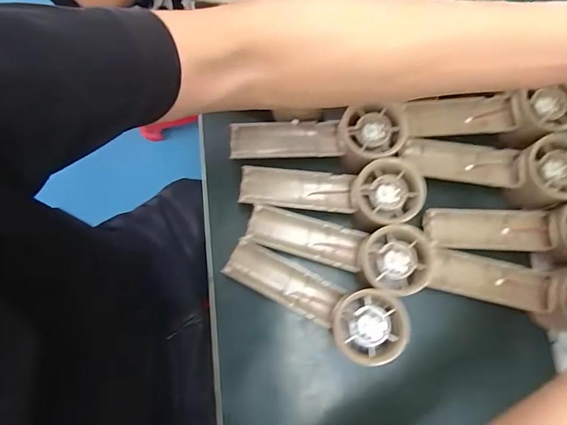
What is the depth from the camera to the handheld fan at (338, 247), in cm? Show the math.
Edges: (254, 207), (430, 268)
True span across the view ~ 15.8 cm
Span in pixels = sqrt((430 - 254)**2 + (268 - 207)**2) = 186 px
Focal length ~ 390 px
Depth = focal length * true span / span in pixels = 390 * 15.8 / 186 = 33.1 cm
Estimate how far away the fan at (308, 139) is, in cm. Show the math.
Edges: (230, 152), (408, 129)
True span across the view ~ 16.4 cm
Span in pixels = sqrt((408 - 230)**2 + (152 - 129)**2) = 179 px
Depth = focal length * true span / span in pixels = 390 * 16.4 / 179 = 35.7 cm
